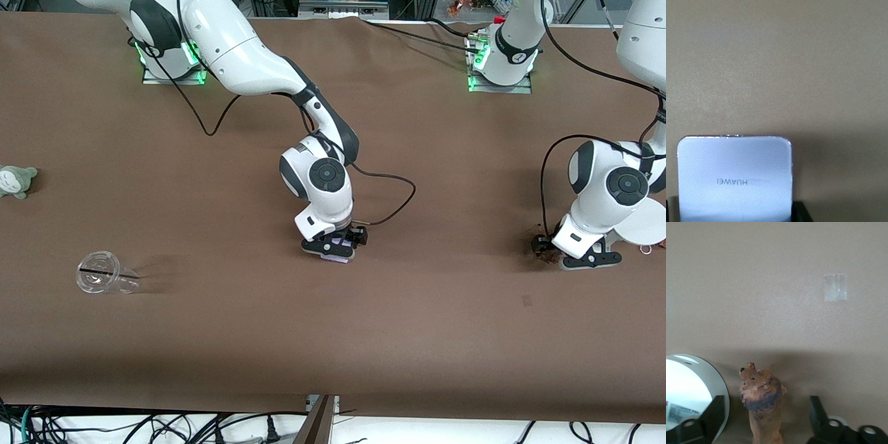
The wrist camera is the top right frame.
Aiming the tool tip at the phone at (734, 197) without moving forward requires 0.003 m to the right and 0.021 m up.
